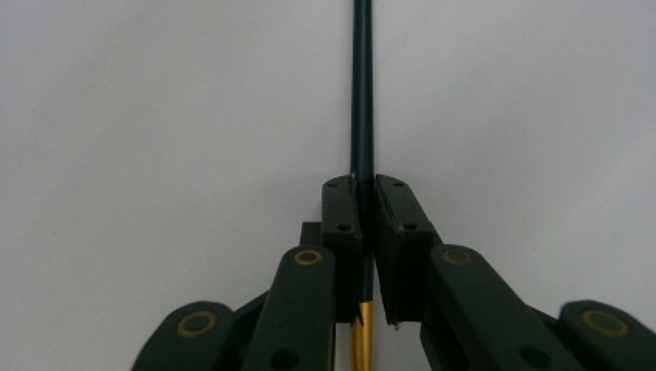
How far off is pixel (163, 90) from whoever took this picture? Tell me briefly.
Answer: It's about 11.0 cm away.
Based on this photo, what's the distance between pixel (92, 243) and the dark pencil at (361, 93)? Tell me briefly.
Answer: 10.3 cm
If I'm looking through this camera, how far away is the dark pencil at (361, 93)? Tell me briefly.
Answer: The depth is 10.7 cm.
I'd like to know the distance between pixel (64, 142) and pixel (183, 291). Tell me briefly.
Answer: I'd say 6.4 cm.
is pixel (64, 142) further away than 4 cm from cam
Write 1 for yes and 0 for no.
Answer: 1
